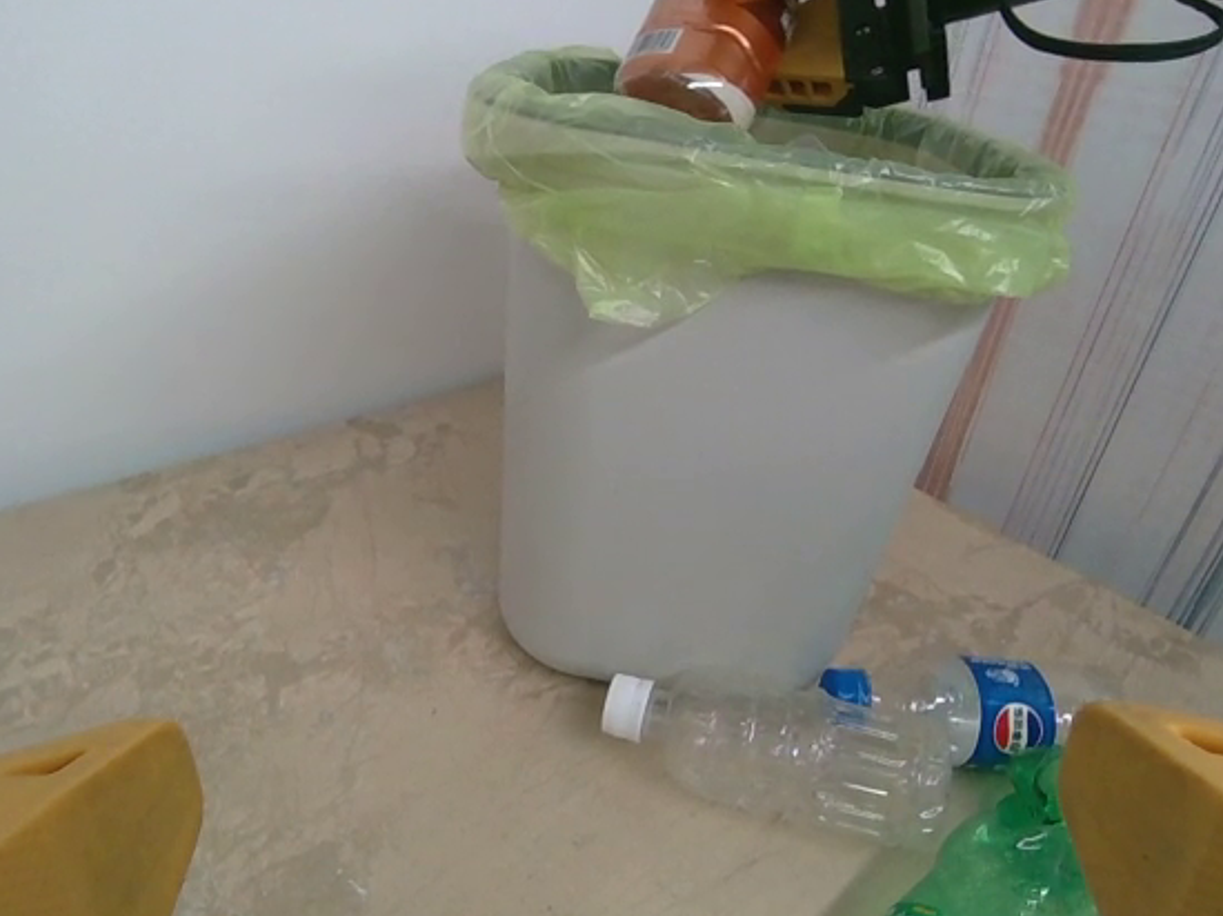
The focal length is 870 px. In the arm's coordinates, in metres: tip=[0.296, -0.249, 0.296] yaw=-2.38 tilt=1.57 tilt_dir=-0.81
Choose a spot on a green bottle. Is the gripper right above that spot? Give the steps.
Green bottle: pixel (979, 905)
Going straight down, the gripper lands: below the image
Offset right in the image ≈ 0.173 m
Offset up in the image ≈ 0.152 m
Image right, in the arm's axes = (cos(yaw), sin(yaw)) = (cos(-2.38), sin(-2.38)) = (-0.724, -0.690)
Image up, in the arm's axes = (-sin(yaw), cos(yaw)) = (0.690, -0.724)
Move = offset right × image right + offset up × image up = 0.173 × (-0.724, -0.690) + 0.152 × (0.690, -0.724) = (-0.020, -0.229) m
New position = tip + move = (0.296, -0.249) + (-0.020, -0.229) = (0.276, -0.478) m
Distance to move = √((-0.020)² + (-0.229)²) = 0.230 m
Lined up (within 0.02 m)? 0.230 ≥ 0.02, so no
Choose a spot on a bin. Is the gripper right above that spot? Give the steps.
Bin: pixel (712, 483)
Going straight down, the gripper lands: below the image
Offset right in the image ≈ 0.058 m
Offset up in the image ≈ 0.272 m
Image right, in the arm's axes = (cos(yaw), sin(yaw)) = (cos(-2.38), sin(-2.38)) = (-0.724, -0.690)
Image up, in the arm's axes = (-sin(yaw), cos(yaw)) = (0.690, -0.724)
Move = offset right × image right + offset up × image up = 0.058 × (-0.724, -0.690) + 0.272 × (0.690, -0.724) = (0.146, -0.237) m
New position = tip + move = (0.296, -0.249) + (0.146, -0.237) = (0.442, -0.486) m
Distance to move = √(0.146² + (-0.237)²) = 0.278 m
Lined up (within 0.02 m)? 0.278 ≥ 0.02, so no
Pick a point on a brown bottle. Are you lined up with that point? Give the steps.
Brown bottle: pixel (685, 52)
Going straight down, the gripper lands: below the image
Offset right in the image ≈ 0.018 m
Offset up in the image ≈ 0.303 m
Image right, in the arm's axes = (cos(yaw), sin(yaw)) = (cos(-2.38), sin(-2.38)) = (-0.724, -0.690)
Image up, in the arm's axes = (-sin(yaw), cos(yaw)) = (0.690, -0.724)
Move = offset right × image right + offset up × image up = 0.018 × (-0.724, -0.690) + 0.303 × (0.690, -0.724) = (0.196, -0.232) m
New position = tip + move = (0.296, -0.249) + (0.196, -0.232) = (0.492, -0.481) m
Distance to move = √(0.196² + (-0.232)²) = 0.304 m
Lined up (within 0.02 m)? 0.304 ≥ 0.02, so no
